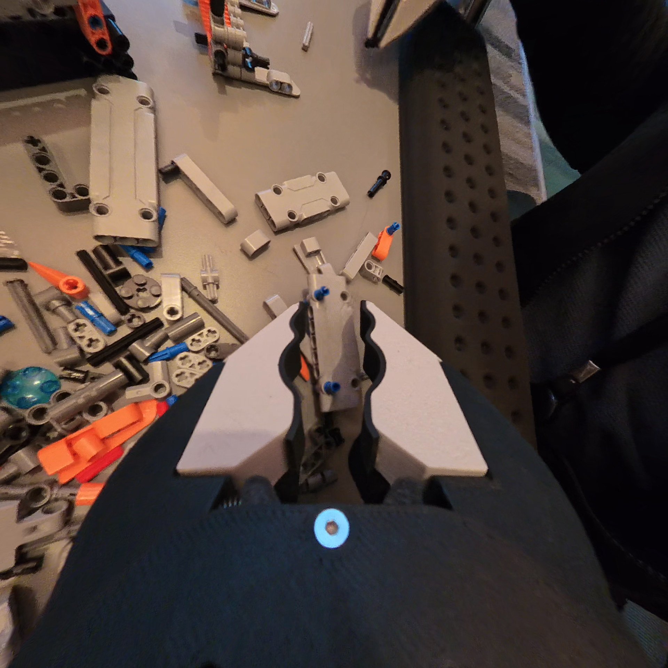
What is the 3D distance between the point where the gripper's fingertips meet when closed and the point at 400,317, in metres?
0.059

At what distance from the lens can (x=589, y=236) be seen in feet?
0.614

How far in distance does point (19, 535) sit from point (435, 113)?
32.2 centimetres

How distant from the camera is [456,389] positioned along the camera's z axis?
8.3 centimetres

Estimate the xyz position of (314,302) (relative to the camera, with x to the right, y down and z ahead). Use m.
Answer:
(-0.010, -0.017, 0.148)

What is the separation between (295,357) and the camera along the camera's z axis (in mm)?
106

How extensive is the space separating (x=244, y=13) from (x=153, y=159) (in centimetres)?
14.0

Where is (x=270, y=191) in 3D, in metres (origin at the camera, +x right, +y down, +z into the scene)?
(-0.036, -0.081, 0.159)

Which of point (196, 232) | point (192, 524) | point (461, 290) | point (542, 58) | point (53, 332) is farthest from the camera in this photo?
point (542, 58)

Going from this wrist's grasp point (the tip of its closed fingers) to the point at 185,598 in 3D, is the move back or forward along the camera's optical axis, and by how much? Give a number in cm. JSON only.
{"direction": "back", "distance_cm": 11.0}

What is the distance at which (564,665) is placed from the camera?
0.119 feet

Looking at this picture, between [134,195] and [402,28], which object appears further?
[402,28]

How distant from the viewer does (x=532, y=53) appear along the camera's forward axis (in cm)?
28.3

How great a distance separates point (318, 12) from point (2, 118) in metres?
0.221

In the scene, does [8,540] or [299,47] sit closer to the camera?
[8,540]

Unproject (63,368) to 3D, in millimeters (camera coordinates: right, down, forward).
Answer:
(-109, 14, 113)

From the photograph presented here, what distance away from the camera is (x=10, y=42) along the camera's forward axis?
11.2 centimetres

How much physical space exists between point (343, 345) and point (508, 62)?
2.777 meters

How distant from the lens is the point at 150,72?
15.1 centimetres

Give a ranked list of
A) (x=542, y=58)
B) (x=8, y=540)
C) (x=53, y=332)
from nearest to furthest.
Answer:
1. (x=8, y=540)
2. (x=53, y=332)
3. (x=542, y=58)

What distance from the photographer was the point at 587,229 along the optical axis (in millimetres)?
190

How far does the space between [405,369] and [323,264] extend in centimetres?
9.7

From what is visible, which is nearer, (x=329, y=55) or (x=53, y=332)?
(x=53, y=332)

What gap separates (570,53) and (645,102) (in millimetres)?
83

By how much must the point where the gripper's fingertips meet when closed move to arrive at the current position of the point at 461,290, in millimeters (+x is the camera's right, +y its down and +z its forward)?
(86, -14, 37)

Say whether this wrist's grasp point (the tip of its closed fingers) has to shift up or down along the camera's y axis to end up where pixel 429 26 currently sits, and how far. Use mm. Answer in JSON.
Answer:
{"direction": "up", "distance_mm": 243}

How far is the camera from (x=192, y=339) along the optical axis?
0.434 ft
